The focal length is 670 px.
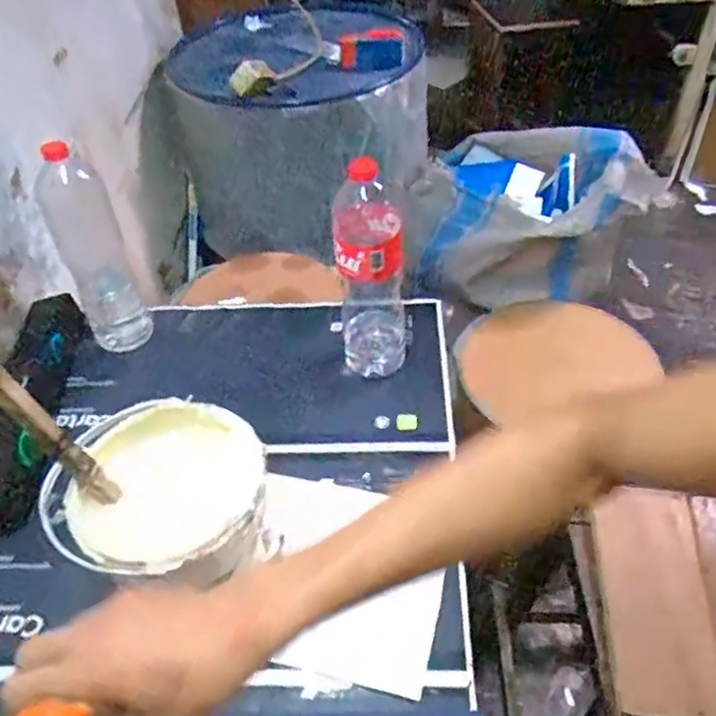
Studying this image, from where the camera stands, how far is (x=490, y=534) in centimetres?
41.7

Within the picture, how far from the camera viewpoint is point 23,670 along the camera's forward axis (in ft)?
1.20

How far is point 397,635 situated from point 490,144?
4.236 feet

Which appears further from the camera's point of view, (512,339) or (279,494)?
(512,339)

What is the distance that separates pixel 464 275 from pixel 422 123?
1.229 ft

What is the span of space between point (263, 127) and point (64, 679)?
1408mm

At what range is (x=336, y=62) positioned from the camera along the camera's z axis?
1.55m

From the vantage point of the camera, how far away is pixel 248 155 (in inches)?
65.33

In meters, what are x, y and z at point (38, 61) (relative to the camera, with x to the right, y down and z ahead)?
(-0.690, -0.641, 1.458)

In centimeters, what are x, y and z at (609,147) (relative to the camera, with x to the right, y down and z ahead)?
(54.4, -45.6, 145.8)

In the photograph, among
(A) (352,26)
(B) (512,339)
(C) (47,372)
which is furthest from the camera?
(A) (352,26)

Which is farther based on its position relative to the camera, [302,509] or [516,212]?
[516,212]

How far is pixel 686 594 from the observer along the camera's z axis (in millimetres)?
1061

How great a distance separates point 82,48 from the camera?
1.52 metres

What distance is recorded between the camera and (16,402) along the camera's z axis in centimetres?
57.3

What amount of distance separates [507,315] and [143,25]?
109.0cm

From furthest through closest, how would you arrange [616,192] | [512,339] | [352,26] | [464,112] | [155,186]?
[352,26], [464,112], [155,186], [512,339], [616,192]

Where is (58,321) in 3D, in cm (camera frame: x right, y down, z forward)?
(-46.6, -5.7, 104.9)

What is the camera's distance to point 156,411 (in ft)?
2.34

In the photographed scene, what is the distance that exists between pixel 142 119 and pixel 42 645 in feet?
5.08

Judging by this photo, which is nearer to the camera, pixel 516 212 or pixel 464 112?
pixel 516 212

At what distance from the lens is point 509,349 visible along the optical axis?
1.54 metres

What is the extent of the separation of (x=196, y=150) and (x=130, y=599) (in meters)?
1.54
